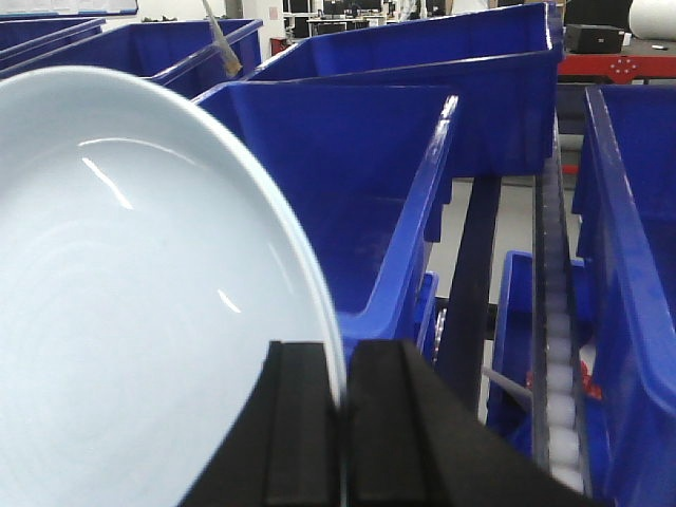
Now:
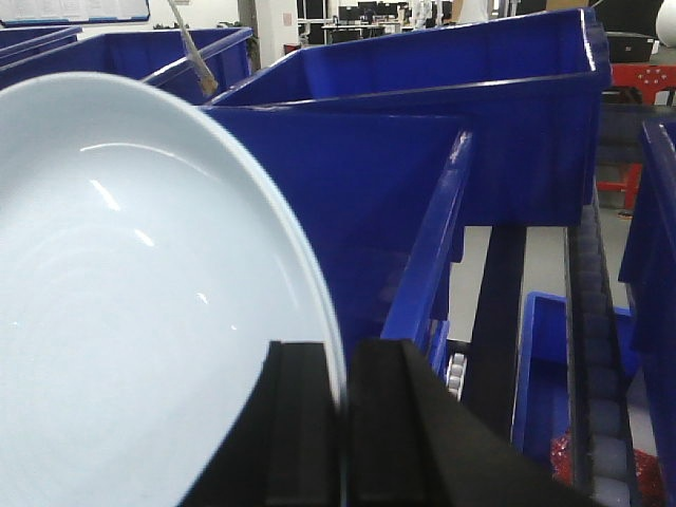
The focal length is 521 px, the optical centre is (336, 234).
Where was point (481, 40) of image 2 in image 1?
[464, 28]
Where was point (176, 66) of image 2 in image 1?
[204, 52]
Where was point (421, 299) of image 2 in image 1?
[427, 191]
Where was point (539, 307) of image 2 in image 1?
[515, 264]
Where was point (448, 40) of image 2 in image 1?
[437, 28]
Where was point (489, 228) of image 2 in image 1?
[471, 180]
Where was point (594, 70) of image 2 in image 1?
[550, 49]
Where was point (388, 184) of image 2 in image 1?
[391, 142]
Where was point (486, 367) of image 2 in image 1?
[469, 268]
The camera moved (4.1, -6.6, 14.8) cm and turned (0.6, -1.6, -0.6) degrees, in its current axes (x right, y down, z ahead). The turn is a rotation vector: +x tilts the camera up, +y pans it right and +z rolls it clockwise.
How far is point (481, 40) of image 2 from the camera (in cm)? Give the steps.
Match in image 1: (464, 28)
Lens distortion: small
Without the rotation = (464, 28) rotated by (-0.6, 1.6, 0.6) degrees = (481, 34)
Shift in y = 34 - 40 = -6 px, too small to triangulate
Depth by eye ≈ 82.5 cm
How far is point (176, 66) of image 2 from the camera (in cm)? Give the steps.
Match in image 1: (204, 52)
Lens distortion: small
Without the rotation = (204, 52) rotated by (-0.6, 1.6, 0.6) degrees = (222, 58)
Shift in x = 222 - 176 = 46 px
Pixels from centre = 222 - 336 = -114 px
Depth = (focal length · move right - pixels from centre · move ahead) / shift = (521 · 4.1 - (-114) · 14.8) / 46 = (2136.1 - (-1687.2)) / 46 = 3823.3 / 46 = 83.1 cm
